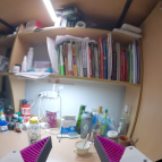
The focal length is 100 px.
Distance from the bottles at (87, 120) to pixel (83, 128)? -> Measured point to point, pixel (83, 128) and the bottles at (87, 120) are 79 mm apart.
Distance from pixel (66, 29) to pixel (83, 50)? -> Measured point to point, pixel (83, 50) and pixel (66, 29) are 204 mm apart.
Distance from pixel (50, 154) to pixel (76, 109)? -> Measured point to point, pixel (76, 109) and pixel (50, 154) are 606 mm apart.
